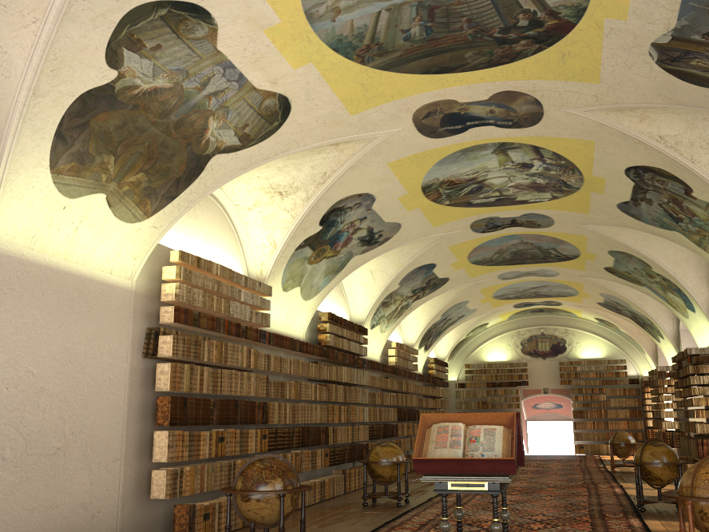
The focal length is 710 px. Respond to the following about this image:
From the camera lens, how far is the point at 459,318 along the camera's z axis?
33569 mm

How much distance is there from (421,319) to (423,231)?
35.8 feet

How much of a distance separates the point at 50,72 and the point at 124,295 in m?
4.12

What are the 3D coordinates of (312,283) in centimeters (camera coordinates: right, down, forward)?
(-108, 46, 1835)

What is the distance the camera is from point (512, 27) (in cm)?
1023

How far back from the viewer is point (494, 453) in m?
8.54

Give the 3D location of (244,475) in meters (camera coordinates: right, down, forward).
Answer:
(-1.51, 2.89, 9.80)

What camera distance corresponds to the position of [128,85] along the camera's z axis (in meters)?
9.43

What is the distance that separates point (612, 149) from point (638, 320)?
18.8m

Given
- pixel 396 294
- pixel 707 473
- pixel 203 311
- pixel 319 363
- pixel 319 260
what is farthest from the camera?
pixel 396 294

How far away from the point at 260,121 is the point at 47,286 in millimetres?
4192

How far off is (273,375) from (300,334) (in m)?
2.11

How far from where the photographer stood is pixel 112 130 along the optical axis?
9843mm

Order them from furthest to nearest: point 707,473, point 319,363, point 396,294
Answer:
point 396,294 → point 319,363 → point 707,473

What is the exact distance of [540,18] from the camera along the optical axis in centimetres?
990

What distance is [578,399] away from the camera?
121 ft

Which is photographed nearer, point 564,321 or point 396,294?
point 396,294

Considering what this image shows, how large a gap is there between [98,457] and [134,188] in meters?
4.07

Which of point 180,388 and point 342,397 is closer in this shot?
point 180,388

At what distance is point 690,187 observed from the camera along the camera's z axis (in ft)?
45.7

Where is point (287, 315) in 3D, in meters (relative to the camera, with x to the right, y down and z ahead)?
(-1.69, 1.23, 17.83)

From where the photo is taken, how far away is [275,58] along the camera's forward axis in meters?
10.4

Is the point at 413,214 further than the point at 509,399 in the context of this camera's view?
No
